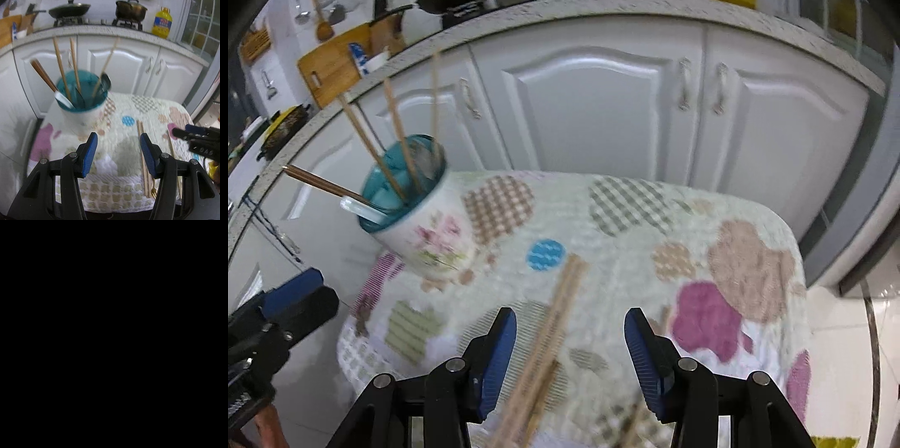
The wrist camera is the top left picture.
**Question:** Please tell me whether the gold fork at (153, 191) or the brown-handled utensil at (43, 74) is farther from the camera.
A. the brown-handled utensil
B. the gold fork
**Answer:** B

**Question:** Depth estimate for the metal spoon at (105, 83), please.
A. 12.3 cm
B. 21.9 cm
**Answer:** B

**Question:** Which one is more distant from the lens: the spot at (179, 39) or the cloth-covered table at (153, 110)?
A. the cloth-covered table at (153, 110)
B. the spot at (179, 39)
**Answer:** B

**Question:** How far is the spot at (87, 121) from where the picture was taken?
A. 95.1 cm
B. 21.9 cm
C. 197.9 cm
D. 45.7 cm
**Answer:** B

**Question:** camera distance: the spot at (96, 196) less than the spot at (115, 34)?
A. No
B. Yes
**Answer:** B

